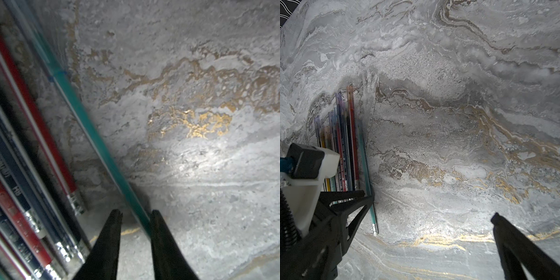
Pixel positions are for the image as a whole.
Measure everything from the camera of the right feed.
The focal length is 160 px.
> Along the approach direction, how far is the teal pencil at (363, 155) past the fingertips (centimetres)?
Roughly 18.6 centimetres.
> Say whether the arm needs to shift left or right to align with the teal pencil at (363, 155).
Left, judging by the image.
